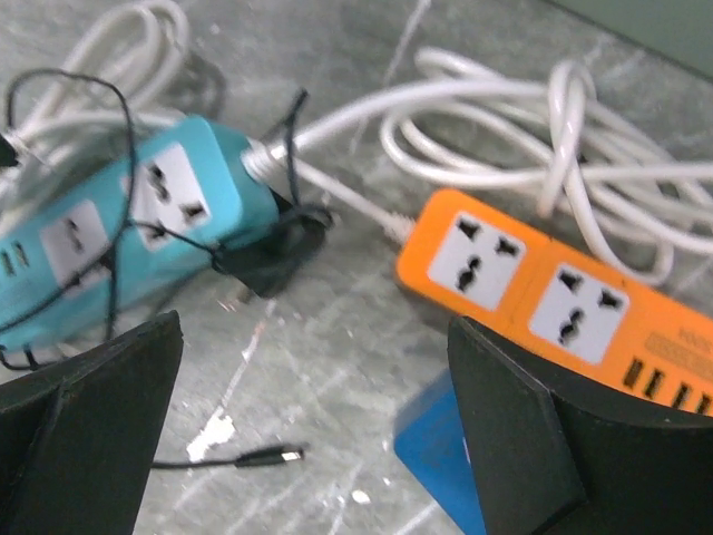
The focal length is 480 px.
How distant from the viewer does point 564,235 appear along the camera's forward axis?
0.25 m

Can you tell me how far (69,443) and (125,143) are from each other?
20.4cm

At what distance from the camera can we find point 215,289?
255 mm

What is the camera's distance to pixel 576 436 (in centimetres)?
7.4

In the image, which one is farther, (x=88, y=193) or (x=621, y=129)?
(x=621, y=129)

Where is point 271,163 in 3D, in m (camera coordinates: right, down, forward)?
(-0.035, -0.042, 0.194)

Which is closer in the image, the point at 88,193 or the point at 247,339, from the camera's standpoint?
the point at 88,193

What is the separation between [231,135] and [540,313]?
153 mm

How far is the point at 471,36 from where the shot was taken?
0.853ft

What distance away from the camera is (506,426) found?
0.332 feet

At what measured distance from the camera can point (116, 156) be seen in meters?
0.25

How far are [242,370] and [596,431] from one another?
0.21 metres

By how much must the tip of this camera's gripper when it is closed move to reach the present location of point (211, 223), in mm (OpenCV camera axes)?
(-43, -35, 36)

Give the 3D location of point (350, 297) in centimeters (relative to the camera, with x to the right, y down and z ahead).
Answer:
(-0.4, 1.5, 25.2)

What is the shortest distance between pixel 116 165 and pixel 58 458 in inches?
5.73

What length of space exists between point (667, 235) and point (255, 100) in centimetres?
21.1

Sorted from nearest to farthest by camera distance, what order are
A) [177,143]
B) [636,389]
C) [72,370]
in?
[72,370]
[177,143]
[636,389]

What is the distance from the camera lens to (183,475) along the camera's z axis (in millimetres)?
249

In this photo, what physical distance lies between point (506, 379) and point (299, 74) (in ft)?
0.71

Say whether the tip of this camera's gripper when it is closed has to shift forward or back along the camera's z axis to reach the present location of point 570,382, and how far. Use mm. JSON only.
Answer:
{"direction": "back", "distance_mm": 58}

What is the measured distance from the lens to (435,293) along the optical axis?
218mm

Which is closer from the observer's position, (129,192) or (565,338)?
(129,192)

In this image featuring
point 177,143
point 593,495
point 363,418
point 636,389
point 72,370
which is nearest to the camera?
point 593,495

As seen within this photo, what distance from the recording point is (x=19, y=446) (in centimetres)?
7.1

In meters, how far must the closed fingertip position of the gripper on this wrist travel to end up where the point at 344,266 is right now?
0.11

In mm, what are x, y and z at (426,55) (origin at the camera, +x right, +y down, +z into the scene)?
(34, -105, 241)

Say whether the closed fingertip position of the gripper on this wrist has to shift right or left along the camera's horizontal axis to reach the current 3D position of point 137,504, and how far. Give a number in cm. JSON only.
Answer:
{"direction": "left", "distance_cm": 4.1}
